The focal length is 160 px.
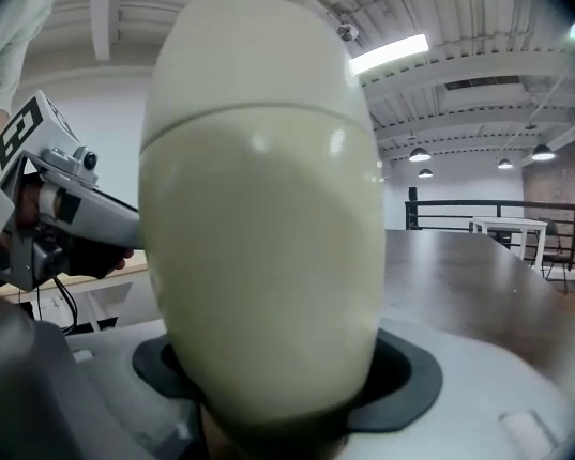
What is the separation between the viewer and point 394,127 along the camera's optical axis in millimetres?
3129

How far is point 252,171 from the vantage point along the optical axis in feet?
0.144

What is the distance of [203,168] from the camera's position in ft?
0.143

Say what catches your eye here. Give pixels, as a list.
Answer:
- rounded lid (253,50)

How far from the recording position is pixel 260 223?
0.142 feet

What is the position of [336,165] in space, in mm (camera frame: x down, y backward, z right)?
(-20, -47, 15)

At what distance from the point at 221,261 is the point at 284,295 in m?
0.020

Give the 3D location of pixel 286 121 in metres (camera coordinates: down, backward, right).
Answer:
(-0.034, -0.046, 0.000)

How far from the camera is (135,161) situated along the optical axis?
1.012m

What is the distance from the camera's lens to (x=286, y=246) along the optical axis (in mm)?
44

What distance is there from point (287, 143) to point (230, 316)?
5.4 centimetres

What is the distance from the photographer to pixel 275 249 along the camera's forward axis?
0.043m

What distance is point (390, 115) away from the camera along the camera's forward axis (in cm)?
274.6

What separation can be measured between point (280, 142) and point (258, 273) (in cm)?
3.8
